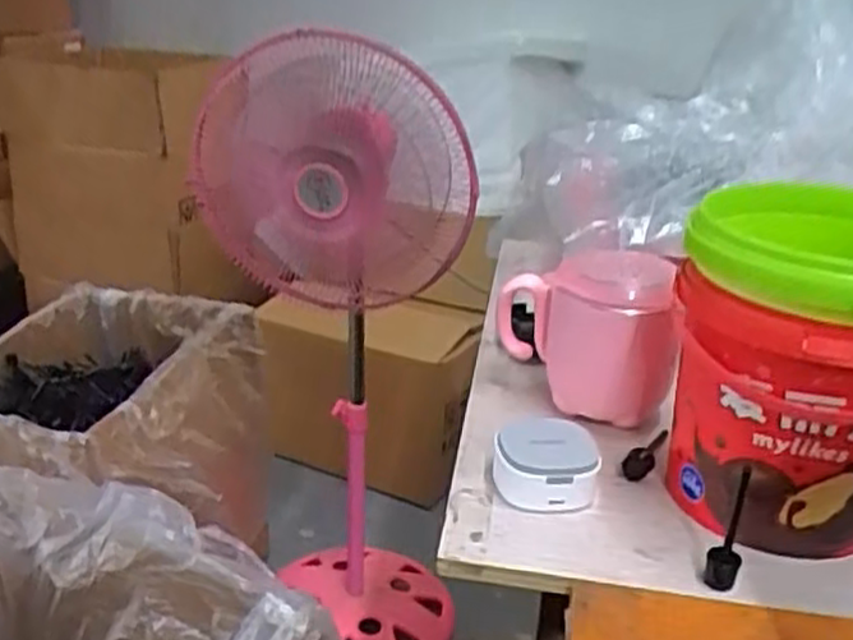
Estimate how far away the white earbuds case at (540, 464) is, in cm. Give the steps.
Endpoints: (492, 464), (601, 464)
True span ≈ 5.9 cm
Span in pixels = 601 - 492 = 109 px
Focal length ≈ 900 px
Distance = focal length · true span / span in pixels = 900 · 5.9 / 109 = 48.7 cm
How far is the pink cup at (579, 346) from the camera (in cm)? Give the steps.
Endpoints: (498, 338), (677, 339)
True span ≈ 10.8 cm
Span in pixels = √((677 - 498)² + (339 - 338)²) = 179 px
Distance = focal length · true span / span in pixels = 900 · 10.8 / 179 = 54.3 cm
